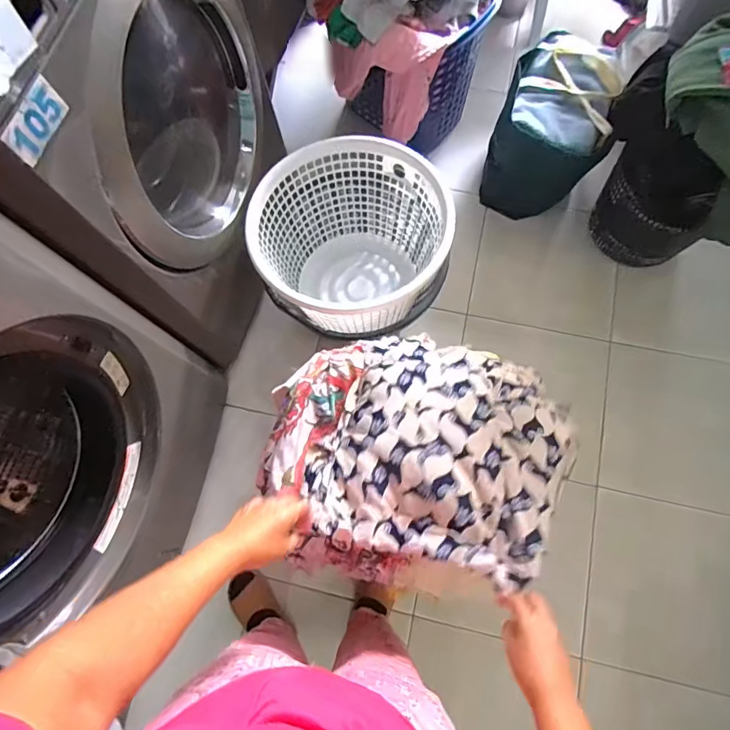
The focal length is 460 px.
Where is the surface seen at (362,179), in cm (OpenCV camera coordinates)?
(-0.5, -46.6, 116.2)

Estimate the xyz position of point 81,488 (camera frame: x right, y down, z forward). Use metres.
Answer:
(-0.532, 0.232, 0.871)

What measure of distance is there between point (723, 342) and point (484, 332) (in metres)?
0.645

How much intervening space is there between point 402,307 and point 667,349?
0.737 meters

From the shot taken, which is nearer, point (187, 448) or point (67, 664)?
point (67, 664)

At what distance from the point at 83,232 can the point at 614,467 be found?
1.231 m

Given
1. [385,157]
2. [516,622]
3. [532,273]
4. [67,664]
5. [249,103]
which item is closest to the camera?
[67,664]

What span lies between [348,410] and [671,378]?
0.946 metres

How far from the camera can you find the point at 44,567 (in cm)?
79.9

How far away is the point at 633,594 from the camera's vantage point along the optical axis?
1091 mm

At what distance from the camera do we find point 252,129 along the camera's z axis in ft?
3.321

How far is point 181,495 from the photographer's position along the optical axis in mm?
1115

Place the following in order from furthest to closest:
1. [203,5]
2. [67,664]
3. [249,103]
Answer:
[249,103]
[203,5]
[67,664]

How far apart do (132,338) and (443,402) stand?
0.572 metres

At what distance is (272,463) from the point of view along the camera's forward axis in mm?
796

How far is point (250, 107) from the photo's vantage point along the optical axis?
0.984m

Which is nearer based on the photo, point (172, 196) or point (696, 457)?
point (172, 196)

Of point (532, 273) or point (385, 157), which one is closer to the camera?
point (385, 157)

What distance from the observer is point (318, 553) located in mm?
757

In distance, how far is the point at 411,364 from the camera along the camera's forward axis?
78.1 cm

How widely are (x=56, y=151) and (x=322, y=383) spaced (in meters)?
0.496

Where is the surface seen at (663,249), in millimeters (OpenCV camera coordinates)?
(761, -293, 1181)

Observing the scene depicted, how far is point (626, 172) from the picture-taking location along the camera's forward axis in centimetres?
114.0
